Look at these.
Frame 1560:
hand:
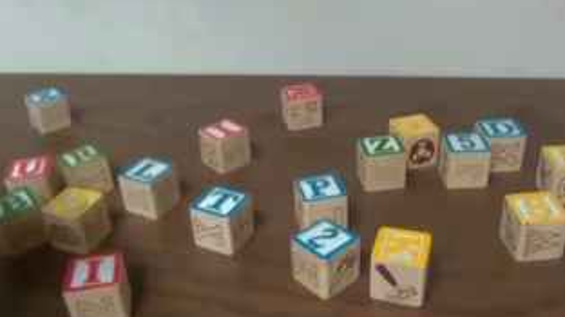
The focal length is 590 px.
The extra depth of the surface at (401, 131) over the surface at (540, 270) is 9.6 centimeters.
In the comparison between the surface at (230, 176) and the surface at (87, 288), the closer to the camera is the surface at (87, 288).
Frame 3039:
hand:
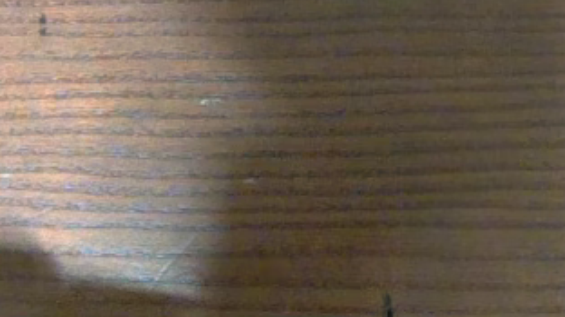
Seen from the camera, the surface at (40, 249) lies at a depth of 11.8 centimeters.
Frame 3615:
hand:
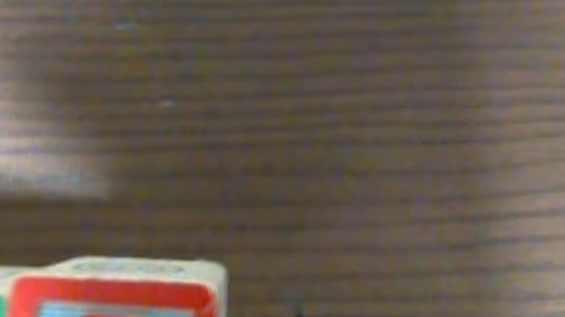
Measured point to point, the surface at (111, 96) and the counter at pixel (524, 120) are 8.4 centimeters apart.
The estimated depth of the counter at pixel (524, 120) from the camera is 12.1 centimeters.
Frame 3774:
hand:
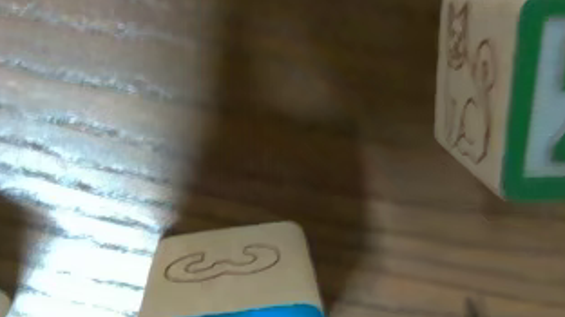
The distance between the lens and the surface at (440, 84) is 10.7 centimeters.
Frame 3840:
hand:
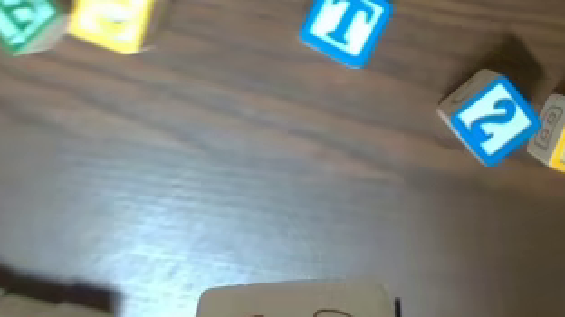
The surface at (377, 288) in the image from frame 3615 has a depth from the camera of 11.6 centimeters.
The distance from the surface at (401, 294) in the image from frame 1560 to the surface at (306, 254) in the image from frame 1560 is 5.7 centimeters.
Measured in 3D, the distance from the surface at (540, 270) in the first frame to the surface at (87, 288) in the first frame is 26.2 centimeters.
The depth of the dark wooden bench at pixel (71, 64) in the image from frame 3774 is 10.4 centimeters.
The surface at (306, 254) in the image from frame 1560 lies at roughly 33.4 centimeters from the camera.
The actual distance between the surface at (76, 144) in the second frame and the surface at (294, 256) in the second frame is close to 4.9 centimeters.
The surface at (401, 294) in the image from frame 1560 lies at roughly 33.0 centimeters from the camera.
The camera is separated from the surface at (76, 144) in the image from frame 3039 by 11.9 centimeters.
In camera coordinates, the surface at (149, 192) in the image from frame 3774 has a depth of 11.3 centimeters.
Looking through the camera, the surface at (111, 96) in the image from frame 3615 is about 11.7 centimeters away.
